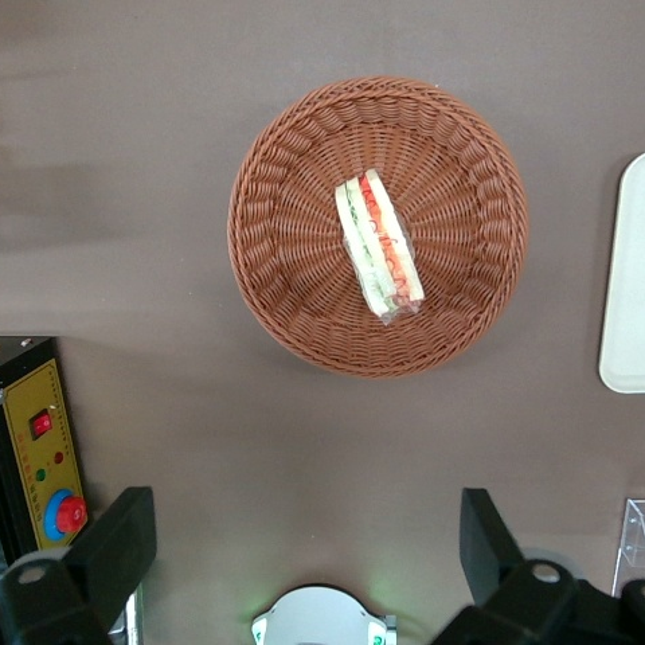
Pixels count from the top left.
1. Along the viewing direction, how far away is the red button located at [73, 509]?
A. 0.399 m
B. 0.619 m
B.
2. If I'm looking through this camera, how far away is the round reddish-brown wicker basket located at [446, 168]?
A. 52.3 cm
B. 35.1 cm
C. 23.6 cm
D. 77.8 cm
A.
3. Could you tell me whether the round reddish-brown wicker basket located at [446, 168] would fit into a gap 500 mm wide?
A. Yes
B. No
A.
